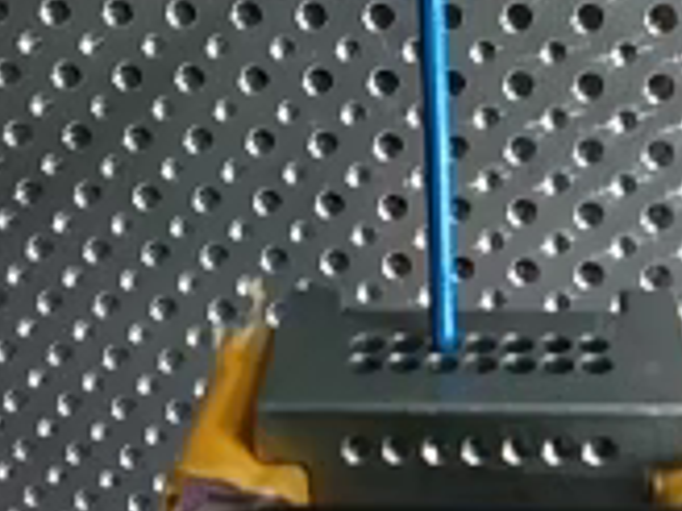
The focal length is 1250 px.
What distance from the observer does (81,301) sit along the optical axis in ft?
1.404

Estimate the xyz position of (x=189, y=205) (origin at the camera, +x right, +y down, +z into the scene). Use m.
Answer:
(-0.048, -0.016, 0.401)

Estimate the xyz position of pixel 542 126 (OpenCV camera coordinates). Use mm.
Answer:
(58, -37, 356)

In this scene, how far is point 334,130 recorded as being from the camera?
0.375 metres

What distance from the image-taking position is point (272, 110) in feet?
1.240

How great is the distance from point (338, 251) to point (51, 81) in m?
0.102

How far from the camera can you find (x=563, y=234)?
37.0cm

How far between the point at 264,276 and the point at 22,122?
3.52 inches

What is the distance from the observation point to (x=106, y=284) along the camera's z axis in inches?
16.62

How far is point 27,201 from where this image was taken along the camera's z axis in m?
0.417

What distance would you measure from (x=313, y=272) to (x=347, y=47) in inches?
2.94

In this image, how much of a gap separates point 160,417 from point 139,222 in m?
0.074

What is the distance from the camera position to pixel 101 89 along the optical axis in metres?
0.391

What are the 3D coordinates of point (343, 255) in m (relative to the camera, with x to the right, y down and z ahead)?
(0.001, 0.000, 0.399)

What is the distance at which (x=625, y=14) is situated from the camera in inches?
13.22

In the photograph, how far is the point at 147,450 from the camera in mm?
449
